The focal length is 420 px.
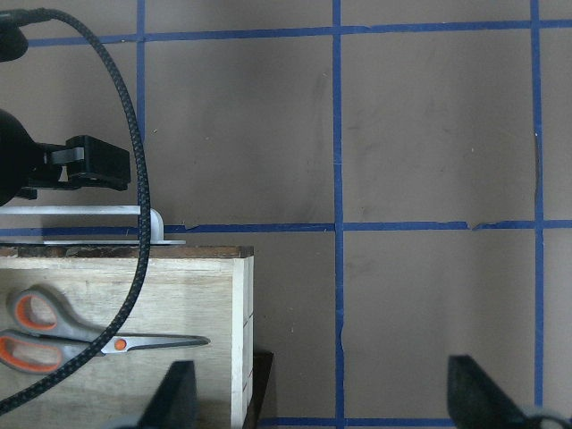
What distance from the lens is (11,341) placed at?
0.393 meters

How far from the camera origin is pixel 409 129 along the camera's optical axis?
50.1 cm

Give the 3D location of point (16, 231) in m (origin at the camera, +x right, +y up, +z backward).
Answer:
(-0.343, -0.019, -0.524)

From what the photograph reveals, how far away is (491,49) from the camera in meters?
0.497

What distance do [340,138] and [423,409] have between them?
1.130ft

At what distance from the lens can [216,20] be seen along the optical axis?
0.511 meters

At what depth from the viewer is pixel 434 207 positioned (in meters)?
0.501

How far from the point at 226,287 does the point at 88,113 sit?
30.2 centimetres

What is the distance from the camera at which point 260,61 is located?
50.9 centimetres

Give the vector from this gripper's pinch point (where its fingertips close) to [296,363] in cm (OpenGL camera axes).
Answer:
(-0.1, -12.3, -34.9)

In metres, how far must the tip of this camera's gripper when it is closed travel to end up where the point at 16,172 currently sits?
0.243

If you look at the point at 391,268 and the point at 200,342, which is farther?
the point at 391,268

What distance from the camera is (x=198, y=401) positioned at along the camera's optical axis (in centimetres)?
38.5

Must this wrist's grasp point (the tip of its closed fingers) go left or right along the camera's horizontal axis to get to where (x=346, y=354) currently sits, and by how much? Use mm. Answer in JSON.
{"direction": "right", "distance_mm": 60}

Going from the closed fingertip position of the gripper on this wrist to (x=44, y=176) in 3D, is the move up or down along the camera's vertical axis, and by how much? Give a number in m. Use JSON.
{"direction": "up", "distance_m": 0.087}

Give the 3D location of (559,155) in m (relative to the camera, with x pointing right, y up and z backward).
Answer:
(0.325, 0.072, -0.494)

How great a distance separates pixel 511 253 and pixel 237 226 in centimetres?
33.3

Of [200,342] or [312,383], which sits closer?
[200,342]

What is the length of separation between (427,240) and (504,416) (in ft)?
1.340

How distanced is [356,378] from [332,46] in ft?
1.329

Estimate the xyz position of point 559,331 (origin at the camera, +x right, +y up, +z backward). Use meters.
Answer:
(0.327, -0.138, -0.495)

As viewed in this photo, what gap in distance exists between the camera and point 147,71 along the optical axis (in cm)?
51.5

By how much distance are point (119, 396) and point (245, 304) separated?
158 millimetres

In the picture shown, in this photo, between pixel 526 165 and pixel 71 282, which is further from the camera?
pixel 526 165

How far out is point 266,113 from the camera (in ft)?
1.669
